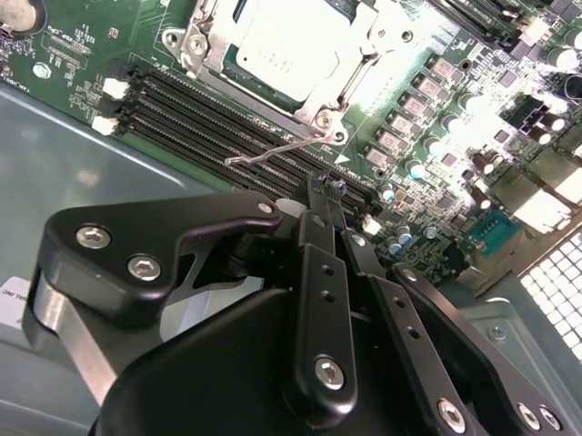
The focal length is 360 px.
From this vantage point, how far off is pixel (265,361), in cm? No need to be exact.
around 7 centimeters
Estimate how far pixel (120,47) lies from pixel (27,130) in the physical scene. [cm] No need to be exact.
around 7 centimeters
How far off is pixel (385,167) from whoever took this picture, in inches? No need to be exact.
around 8 inches
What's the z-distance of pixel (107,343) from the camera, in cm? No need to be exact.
around 6 centimeters
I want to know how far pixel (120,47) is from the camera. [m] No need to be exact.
around 0.17 meters
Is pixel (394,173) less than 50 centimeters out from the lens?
yes
